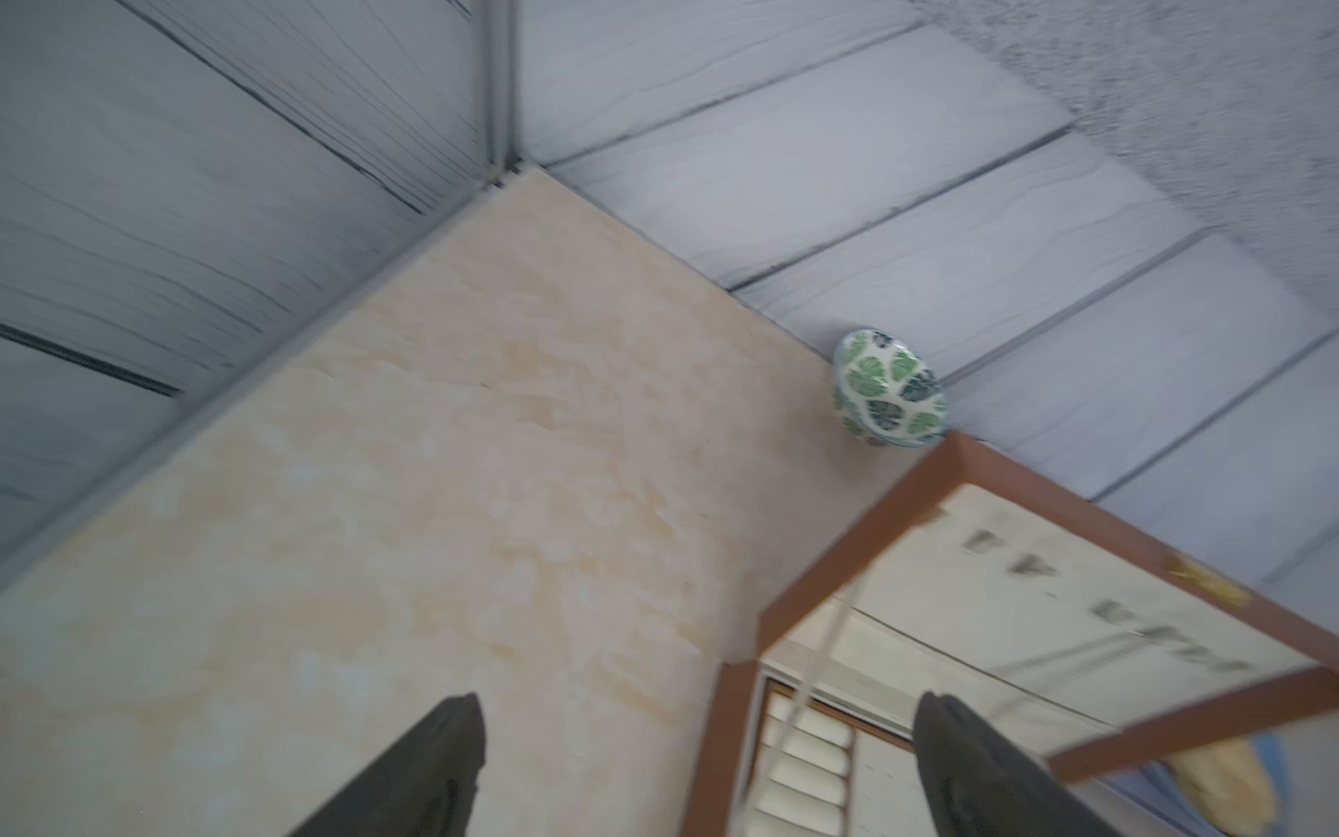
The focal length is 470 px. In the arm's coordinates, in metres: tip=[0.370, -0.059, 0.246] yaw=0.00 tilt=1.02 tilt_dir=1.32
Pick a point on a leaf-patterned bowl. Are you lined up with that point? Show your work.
Leaf-patterned bowl: at (890, 402)
Spot straight below the gripper: (543, 715)
Gap right in the picture ≈ 0.305 m
Gap up in the picture ≈ 0.262 m
Picture right, in the arm's axes = (cos(yaw), sin(yaw)) = (cos(0.00), sin(0.00)) = (1.000, 0.000)
Picture up, in the arm's axes = (-sin(yaw), cos(yaw)) = (0.000, 1.000)
Move = gap right × picture right + gap up × picture up = 0.305 × (1.000, 0.000) + 0.262 × (0.000, 1.000) = (0.305, 0.262) m
Goal = tip + move = (0.370, -0.059) + (0.305, 0.262) = (0.675, 0.203) m
Distance to move = √(0.305² + 0.262²) = 0.402 m
Lined up (within 0.02 m)? 0.402 ≥ 0.02, so no
